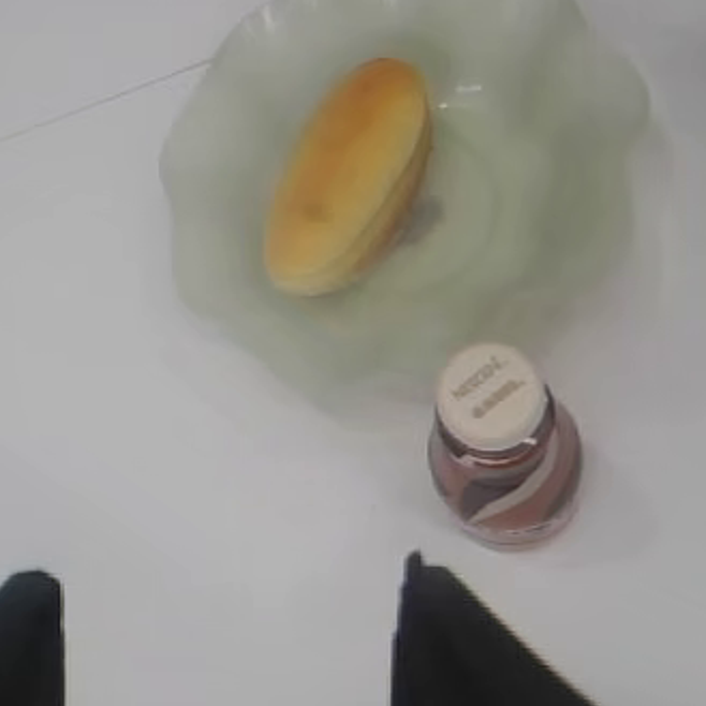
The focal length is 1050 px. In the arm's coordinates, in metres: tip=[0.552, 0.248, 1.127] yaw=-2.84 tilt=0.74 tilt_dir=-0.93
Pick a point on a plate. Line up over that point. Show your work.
Plate: at (550, 168)
Spot straight below the gripper: (467, 701)
Error right in the image ≈ 0.056 m
Error up in the image ≈ 0.238 m
Image right, in the arm's axes = (cos(yaw), sin(yaw)) = (cos(-2.84), sin(-2.84)) = (-0.955, -0.297)
Image up, in the arm's axes = (-sin(yaw), cos(yaw)) = (0.297, -0.955)
Move = error right × image right + error up × image up = 0.056 × (-0.955, -0.297) + 0.238 × (0.297, -0.955) = (0.017, -0.244) m
New position = tip + move = (0.552, 0.248) + (0.017, -0.244) = (0.569, 0.004) m
Length of the move = √(0.017² + (-0.244)²) = 0.245 m
Lined up before the move (within 0.02 m)? 0.245 ≥ 0.02, so no
